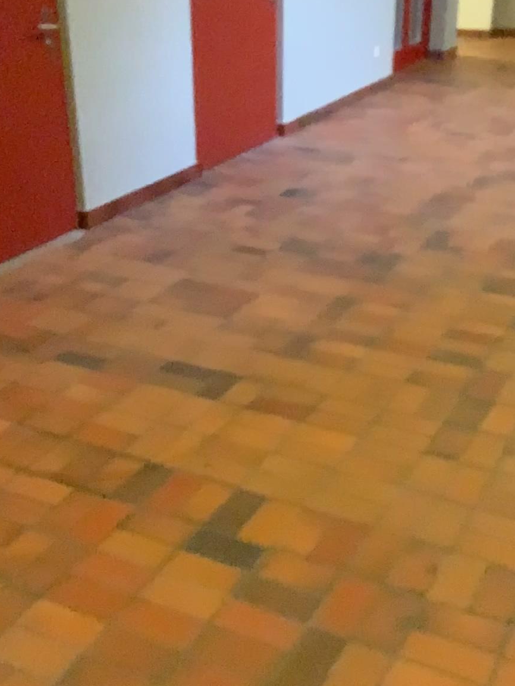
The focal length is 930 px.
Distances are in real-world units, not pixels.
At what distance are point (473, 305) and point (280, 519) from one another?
1.66 m

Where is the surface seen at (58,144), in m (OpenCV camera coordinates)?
(-0.98, -0.98, 4.58)

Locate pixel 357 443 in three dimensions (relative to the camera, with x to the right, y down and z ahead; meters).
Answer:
(0.31, 0.31, 2.87)

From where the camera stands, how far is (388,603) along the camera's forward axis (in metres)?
2.21

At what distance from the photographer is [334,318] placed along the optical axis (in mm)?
3729

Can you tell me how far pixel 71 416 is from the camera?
304 centimetres

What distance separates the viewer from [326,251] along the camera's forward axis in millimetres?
4448

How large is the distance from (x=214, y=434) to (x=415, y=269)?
1657 mm

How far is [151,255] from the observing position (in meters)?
4.44

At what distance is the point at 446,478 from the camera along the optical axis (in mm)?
2688

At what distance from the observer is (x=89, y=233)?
4754 millimetres

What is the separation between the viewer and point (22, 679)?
200cm

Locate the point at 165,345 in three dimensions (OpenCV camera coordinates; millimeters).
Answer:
(-350, 8, 3531)

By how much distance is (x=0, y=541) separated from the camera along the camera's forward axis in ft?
8.01

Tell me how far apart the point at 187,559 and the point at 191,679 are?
0.41 meters
